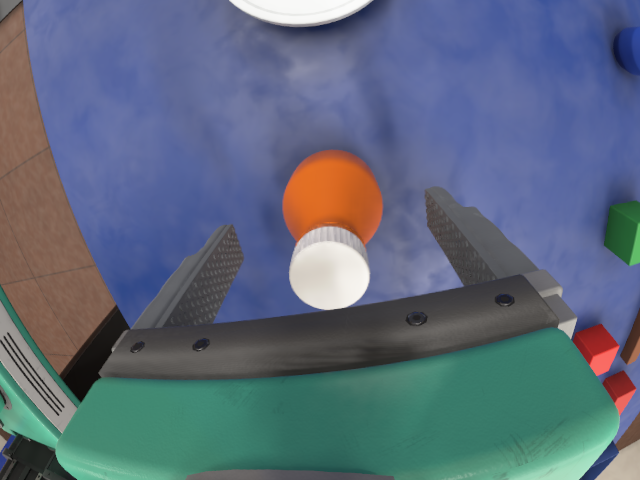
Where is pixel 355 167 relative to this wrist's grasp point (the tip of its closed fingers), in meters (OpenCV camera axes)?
(0.016, -0.035, 0.009)

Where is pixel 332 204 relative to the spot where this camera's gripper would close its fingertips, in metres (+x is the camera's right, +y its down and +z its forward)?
(0.001, -0.010, -0.019)

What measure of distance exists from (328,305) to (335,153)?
112 millimetres

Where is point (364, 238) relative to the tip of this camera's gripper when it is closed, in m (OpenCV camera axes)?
(0.018, 0.008, -0.011)

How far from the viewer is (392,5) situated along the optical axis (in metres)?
0.183

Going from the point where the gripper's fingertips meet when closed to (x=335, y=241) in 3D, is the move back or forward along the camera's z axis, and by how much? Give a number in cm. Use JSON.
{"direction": "back", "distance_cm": 5.6}

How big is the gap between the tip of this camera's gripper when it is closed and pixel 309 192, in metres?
0.022

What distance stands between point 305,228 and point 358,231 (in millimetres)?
27

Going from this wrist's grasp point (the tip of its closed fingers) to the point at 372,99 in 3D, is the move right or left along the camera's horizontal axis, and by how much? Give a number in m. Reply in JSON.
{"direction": "right", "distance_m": 0.031}

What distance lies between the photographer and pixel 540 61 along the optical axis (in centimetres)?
18.7

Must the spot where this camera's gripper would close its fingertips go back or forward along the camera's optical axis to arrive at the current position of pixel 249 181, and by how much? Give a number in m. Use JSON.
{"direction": "forward", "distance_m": 0.059}

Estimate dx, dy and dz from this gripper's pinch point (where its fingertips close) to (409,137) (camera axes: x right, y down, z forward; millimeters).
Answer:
(59, -66, 38)

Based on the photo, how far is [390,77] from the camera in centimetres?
20.6

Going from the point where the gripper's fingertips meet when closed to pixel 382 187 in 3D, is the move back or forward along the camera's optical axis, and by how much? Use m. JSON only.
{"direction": "forward", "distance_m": 0.056}

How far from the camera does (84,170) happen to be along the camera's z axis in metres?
0.244

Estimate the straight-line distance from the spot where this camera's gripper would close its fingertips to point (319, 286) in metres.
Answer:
0.056

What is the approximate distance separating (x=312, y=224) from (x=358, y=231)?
2.4cm

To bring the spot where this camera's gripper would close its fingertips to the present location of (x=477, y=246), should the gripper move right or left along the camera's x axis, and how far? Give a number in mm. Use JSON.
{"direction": "right", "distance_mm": 50}

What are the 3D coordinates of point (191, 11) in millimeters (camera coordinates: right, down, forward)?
(-94, -168, 188)

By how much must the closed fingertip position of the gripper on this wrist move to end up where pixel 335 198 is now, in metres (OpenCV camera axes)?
(0.002, -0.013, -0.016)
